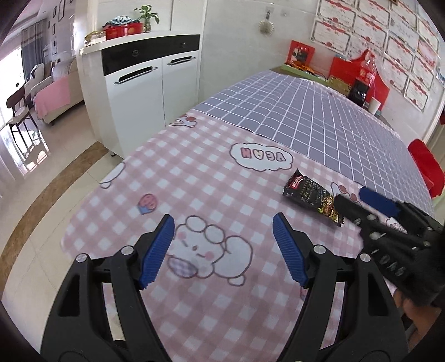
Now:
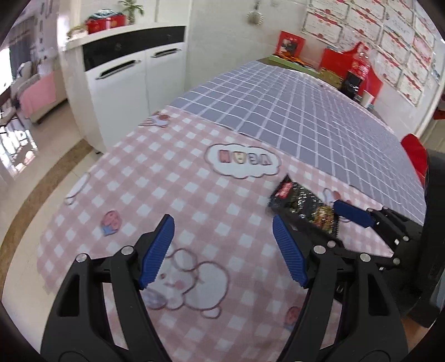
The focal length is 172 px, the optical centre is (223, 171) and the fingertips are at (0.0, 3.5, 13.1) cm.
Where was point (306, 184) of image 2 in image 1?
[315, 178]
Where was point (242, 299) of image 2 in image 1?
[263, 269]
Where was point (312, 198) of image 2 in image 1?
[319, 190]
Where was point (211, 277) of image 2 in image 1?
[237, 249]
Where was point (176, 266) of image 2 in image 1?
[207, 239]
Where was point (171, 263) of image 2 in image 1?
[203, 236]
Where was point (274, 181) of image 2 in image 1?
[288, 174]
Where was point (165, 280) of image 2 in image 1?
[197, 251]
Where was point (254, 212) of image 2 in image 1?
[271, 197]
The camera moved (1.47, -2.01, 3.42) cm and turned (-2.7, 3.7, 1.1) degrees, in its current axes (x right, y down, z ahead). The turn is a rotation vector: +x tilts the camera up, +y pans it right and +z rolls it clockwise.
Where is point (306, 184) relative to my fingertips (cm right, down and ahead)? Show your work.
In image 1: (315, 178)
Lens distortion: noticeable, but triangulation still works here
Without the rotation = (315, 178) rotated by (2.7, -3.7, -1.1) degrees = (301, 168)
Parallax in y = 168 − 184 = -16 px
Pixels from centre = 168 − 171 = -3 px
Depth = (focal length × move down − pixels from centre × move ahead) / parallax = (172 × (-2.01) − (-3) × 3.42) / (-16) = (-345.72 − (-10.26)) / (-16) = -335.46 / (-16) = 21.0 cm
Right of the camera ≈ 10.9 cm
Down from the camera ≈ 1.7 cm
Offset = (right, down, depth) − fingertips = (10.9, 1.7, 21.0) − (0.0, 3.5, 13.1) = (10.9, -1.8, 7.9) cm
Would the fingertips close on that exact spot? no
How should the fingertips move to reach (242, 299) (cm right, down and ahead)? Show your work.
In image 1: (263, 269)
Lens distortion: too large to triangulate
Depth by eye ≈ 11.1 cm
Right of the camera ≈ 1.5 cm
Down from the camera ≈ 10.4 cm
Offset = (right, down, depth) − fingertips = (1.5, 10.4, 11.1) − (0.0, 3.5, 13.1) = (1.5, 6.9, -2.0) cm
Would the fingertips close on that exact spot? no
